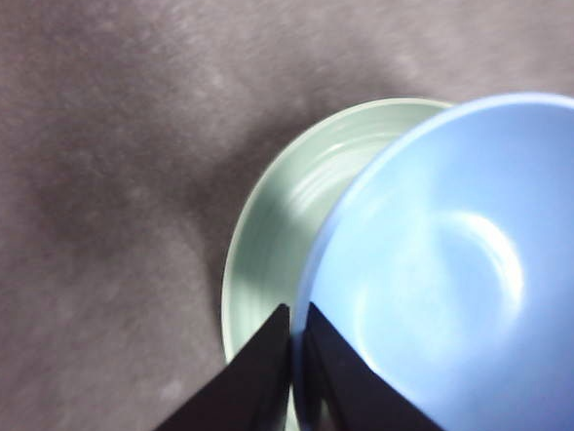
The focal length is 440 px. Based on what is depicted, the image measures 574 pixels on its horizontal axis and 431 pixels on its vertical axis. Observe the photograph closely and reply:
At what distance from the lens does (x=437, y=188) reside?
0.501 feet

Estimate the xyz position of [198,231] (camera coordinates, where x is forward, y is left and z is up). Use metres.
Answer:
(0.215, 0.043, -0.008)

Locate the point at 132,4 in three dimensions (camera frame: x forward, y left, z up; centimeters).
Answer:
(22.6, 7.8, 10.7)

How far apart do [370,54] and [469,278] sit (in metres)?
0.146

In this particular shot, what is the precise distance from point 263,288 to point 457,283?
86 mm

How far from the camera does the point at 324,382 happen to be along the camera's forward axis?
3.29 inches

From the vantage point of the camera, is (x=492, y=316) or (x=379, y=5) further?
(x=379, y=5)

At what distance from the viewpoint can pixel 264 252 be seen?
0.677 feet

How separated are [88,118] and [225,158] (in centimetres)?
6.6

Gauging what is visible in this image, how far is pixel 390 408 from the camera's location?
7.3 cm

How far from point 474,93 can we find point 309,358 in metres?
0.225

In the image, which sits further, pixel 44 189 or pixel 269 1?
pixel 269 1

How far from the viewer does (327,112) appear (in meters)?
0.241

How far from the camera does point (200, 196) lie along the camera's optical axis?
0.218 metres

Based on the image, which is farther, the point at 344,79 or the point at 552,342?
the point at 344,79

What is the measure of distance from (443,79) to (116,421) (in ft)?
0.812

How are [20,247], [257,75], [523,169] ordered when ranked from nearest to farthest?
[523,169] < [20,247] < [257,75]

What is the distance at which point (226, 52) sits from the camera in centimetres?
23.3

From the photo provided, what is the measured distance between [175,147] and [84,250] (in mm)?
63

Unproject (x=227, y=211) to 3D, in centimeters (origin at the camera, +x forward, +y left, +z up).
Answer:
(22.0, 2.9, 0.2)

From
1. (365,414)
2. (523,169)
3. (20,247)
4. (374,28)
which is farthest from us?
(374,28)

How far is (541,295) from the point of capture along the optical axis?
0.166 meters

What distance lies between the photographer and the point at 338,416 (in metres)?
0.073
